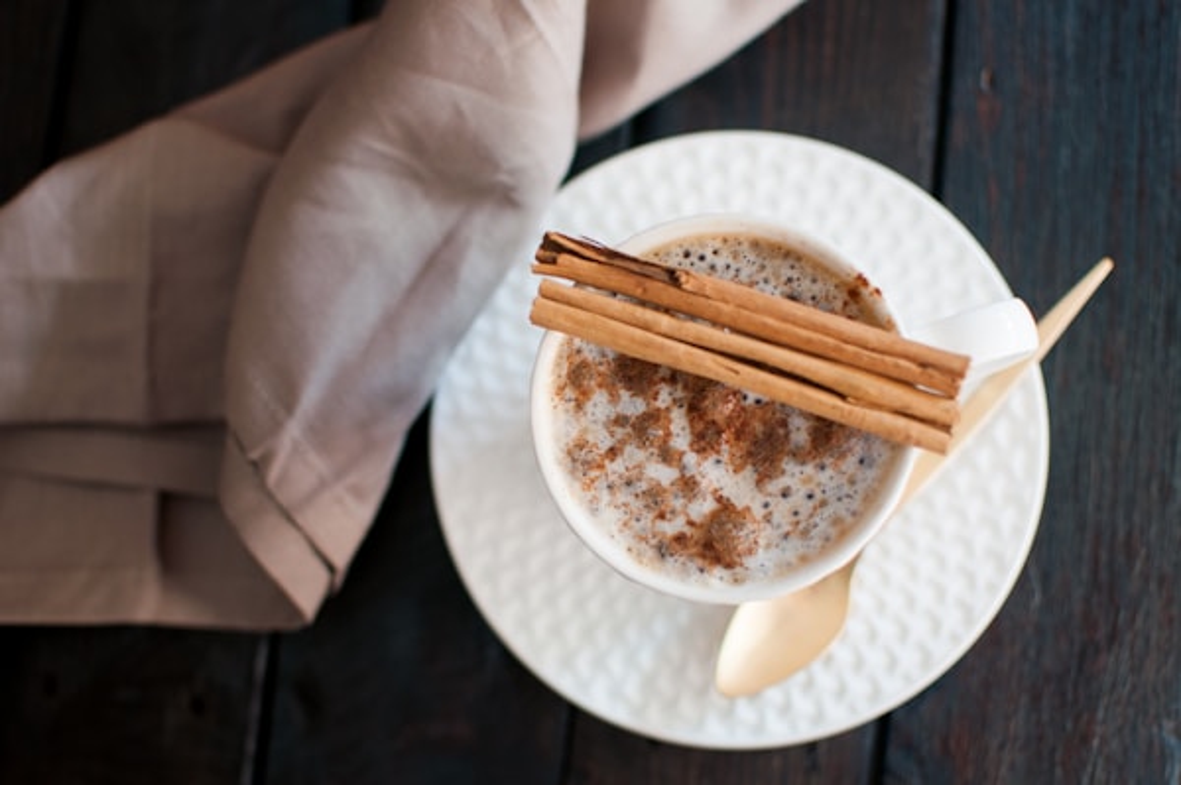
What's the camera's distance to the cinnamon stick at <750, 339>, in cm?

~41.5 centimeters

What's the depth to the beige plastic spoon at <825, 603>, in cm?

~45.6 centimeters

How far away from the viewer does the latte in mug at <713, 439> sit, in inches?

~17.0 inches

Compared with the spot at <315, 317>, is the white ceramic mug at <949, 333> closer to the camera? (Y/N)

Y

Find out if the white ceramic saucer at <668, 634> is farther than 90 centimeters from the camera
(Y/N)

N

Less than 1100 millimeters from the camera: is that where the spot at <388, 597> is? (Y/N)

Y

